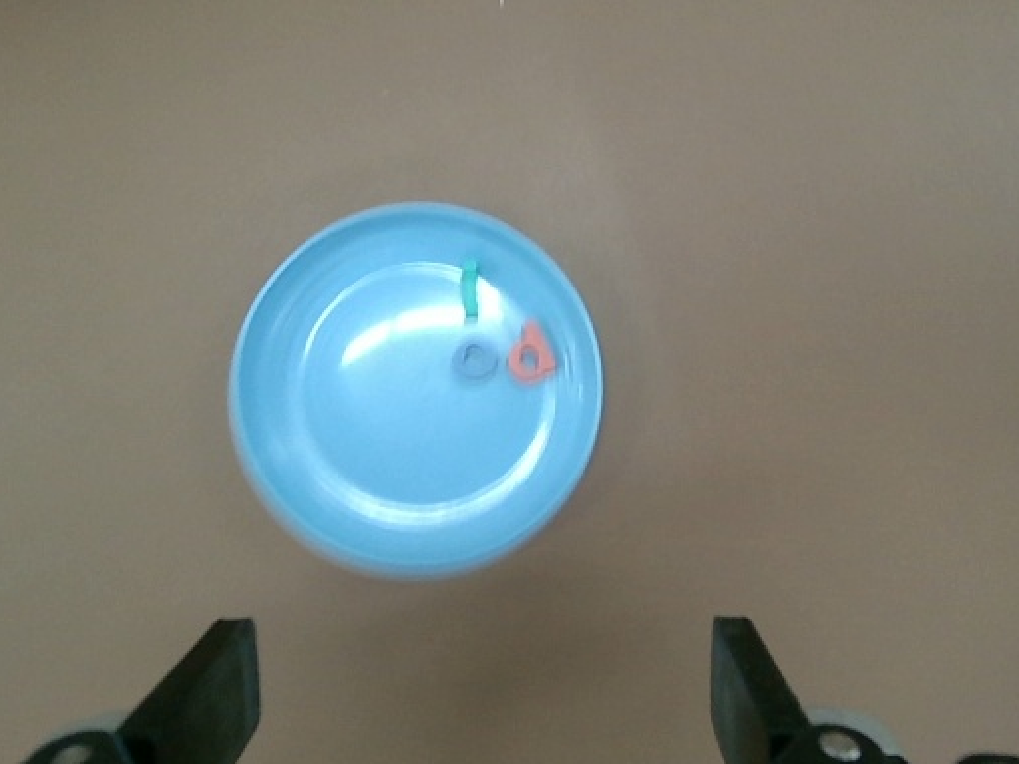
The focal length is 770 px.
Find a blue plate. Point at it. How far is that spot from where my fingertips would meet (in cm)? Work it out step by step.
Where the fingertips would meet: at (487, 634), depth: about 16.4 cm
Blue plate: at (416, 382), depth: about 43.5 cm
Ahead = object depth - fingertip depth = 43.5 - 16.4 = 27.1 cm
Right of the fingertips: about -5.6 cm
Down from the fingertips: about -4.0 cm
Total distance = sqrt(ahead^2 + right^2 + down^2) = sqrt(27.1^2 + (-5.6)^2 + (-4.0)^2) = 28.0 cm
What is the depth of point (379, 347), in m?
0.434
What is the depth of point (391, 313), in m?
0.436
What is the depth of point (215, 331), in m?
0.435
